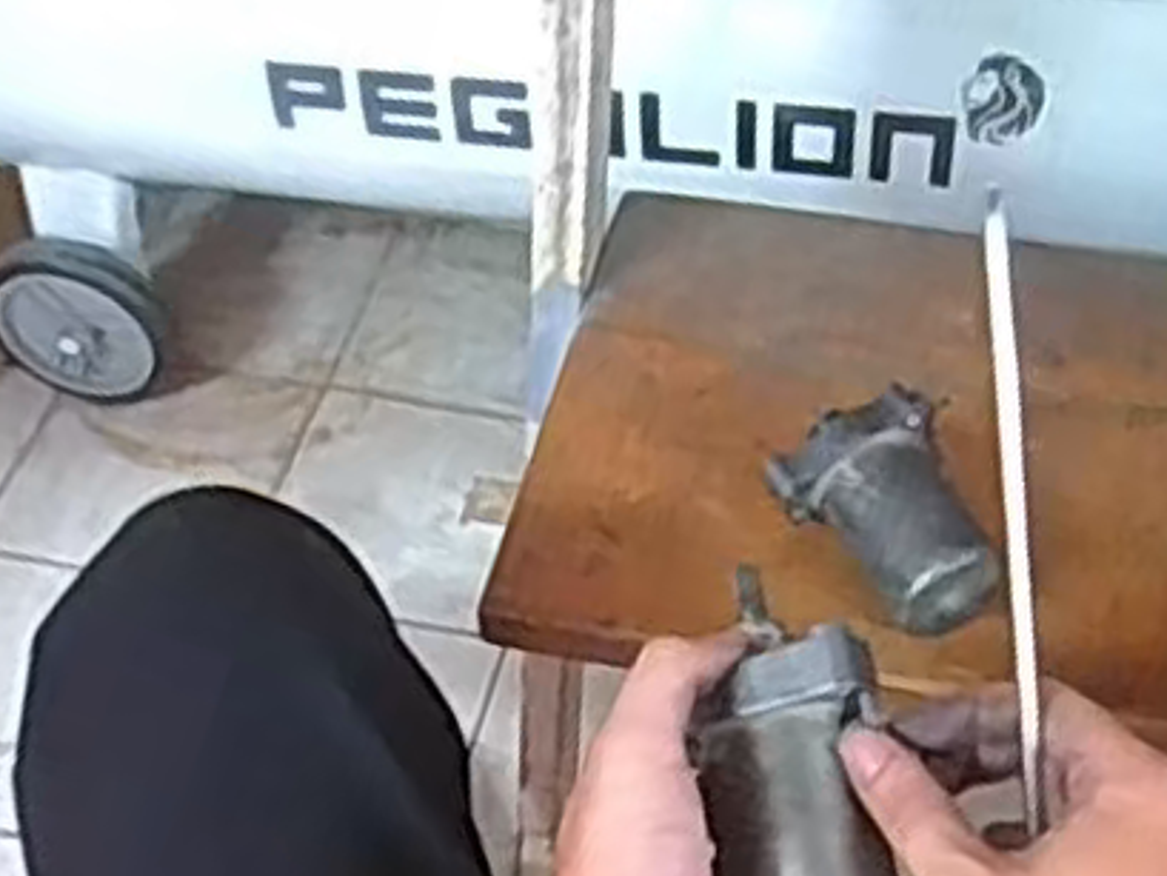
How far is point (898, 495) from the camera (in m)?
0.701
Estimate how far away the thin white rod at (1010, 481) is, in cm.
47.6
